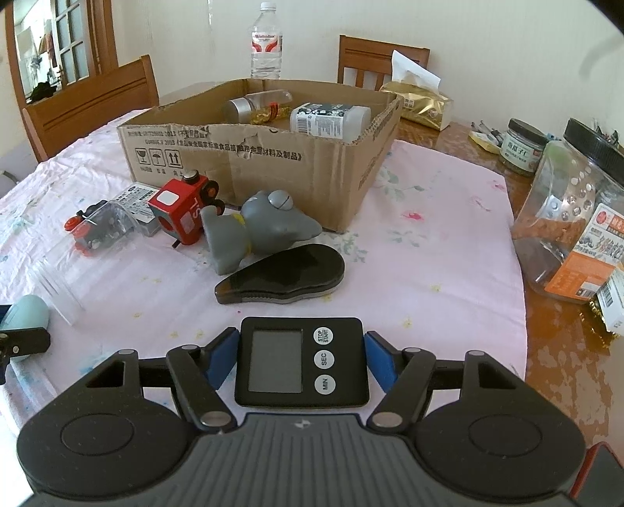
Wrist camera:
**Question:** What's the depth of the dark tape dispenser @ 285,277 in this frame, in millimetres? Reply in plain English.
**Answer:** Looking through the camera, the dark tape dispenser @ 285,277 is about 184 millimetres away.

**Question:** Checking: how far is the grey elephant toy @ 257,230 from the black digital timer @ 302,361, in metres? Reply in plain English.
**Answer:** The black digital timer @ 302,361 lies at a distance from the grey elephant toy @ 257,230 of about 0.087 metres.

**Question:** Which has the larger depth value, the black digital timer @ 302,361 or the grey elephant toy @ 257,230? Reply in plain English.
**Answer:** Of the black digital timer @ 302,361 and the grey elephant toy @ 257,230, the one sitting further away is the grey elephant toy.

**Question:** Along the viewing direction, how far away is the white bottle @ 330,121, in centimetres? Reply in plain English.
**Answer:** The distance from the camera to the white bottle @ 330,121 is 28.3 centimetres.

